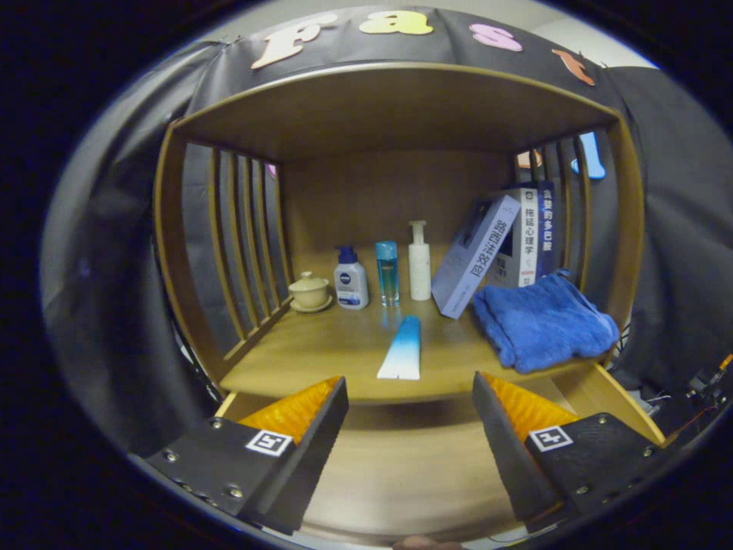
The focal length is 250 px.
<question>Estimate the camera's range to the spot at pixel (625, 253).</question>
<answer>6.8 inches</answer>
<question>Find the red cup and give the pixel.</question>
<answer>red cup not found</answer>
<question>If I'm looking through this camera, how far away is the pulled-out drawer at pixel (406, 457)?</question>
<answer>9.3 inches</answer>
<question>Find a crumpled blue towel and give the pixel.</question>
<answer>(539, 320)</answer>
<question>distance from camera to the white pump bottle at pixel (419, 260)?</question>
<answer>19.3 inches</answer>
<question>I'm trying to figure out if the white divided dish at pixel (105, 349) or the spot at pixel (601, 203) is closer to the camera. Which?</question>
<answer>white divided dish not found</answer>
